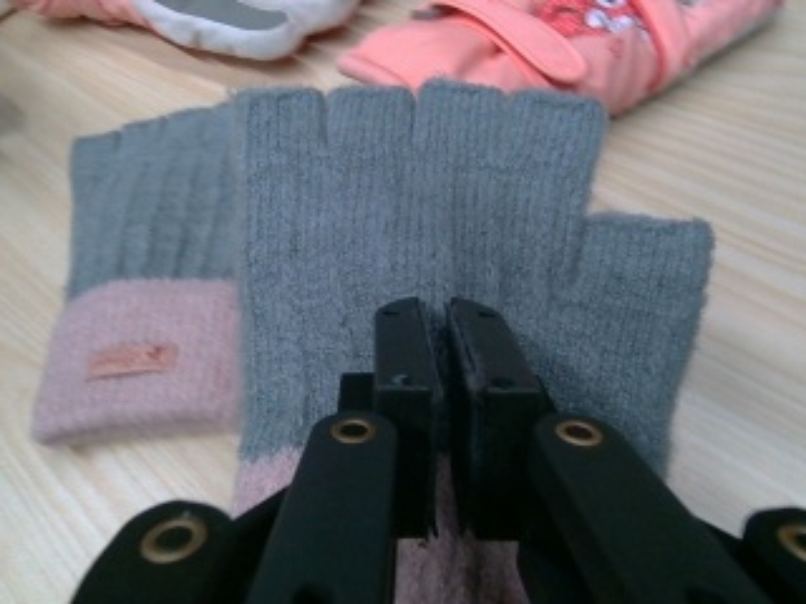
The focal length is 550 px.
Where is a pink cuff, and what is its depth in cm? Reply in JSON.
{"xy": [144, 371], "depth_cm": 18.2}
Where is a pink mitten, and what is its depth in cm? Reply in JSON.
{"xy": [605, 49], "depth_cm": 20.0}
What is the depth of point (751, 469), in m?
0.16
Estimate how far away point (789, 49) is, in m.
0.23
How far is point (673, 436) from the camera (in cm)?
16.5
